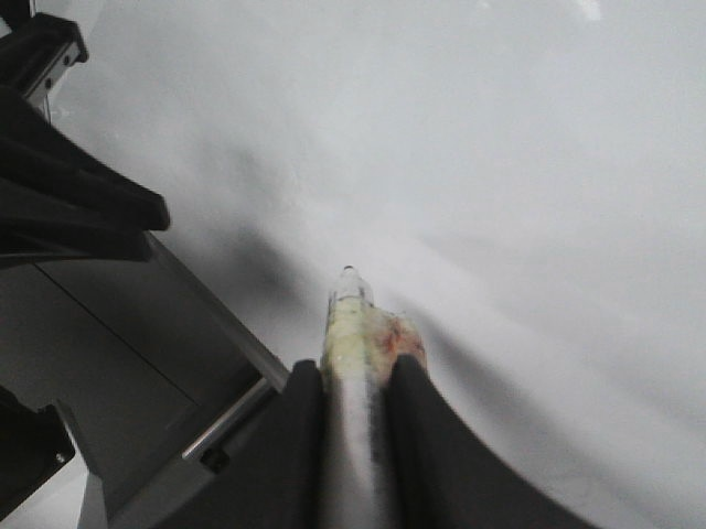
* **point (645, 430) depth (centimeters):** 18.1
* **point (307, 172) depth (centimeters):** 29.5
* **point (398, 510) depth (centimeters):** 8.0
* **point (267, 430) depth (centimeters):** 8.5
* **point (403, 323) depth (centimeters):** 16.1
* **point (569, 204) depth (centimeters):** 18.2
